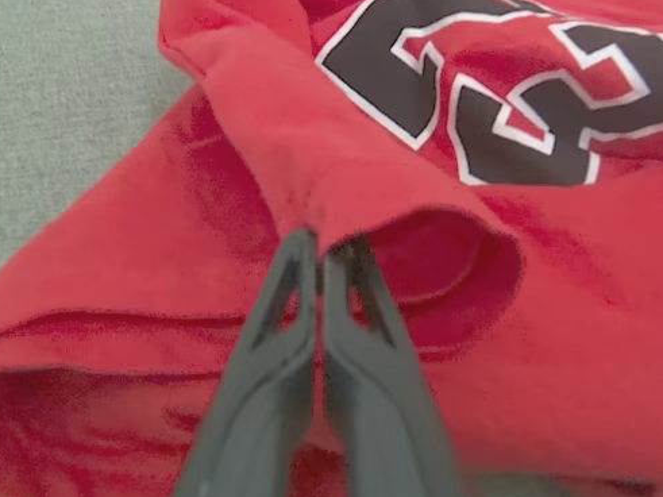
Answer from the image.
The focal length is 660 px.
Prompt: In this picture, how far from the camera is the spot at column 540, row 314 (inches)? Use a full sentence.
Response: Seen from the camera, the spot at column 540, row 314 lies at a depth of 5.5in.

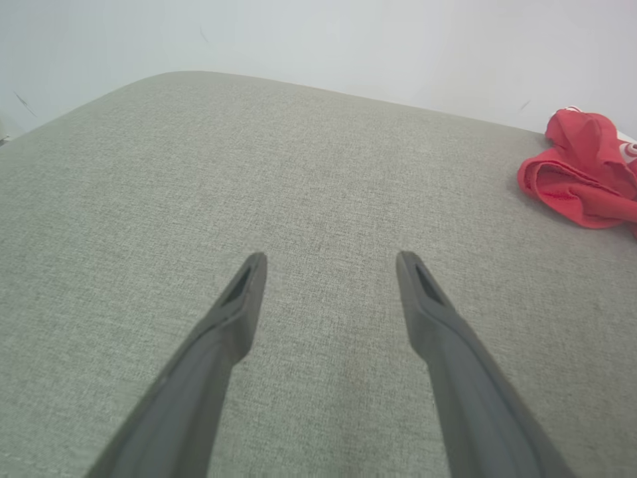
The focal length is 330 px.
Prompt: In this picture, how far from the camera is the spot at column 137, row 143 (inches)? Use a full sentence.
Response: Seen from the camera, the spot at column 137, row 143 lies at a depth of 10.9in.

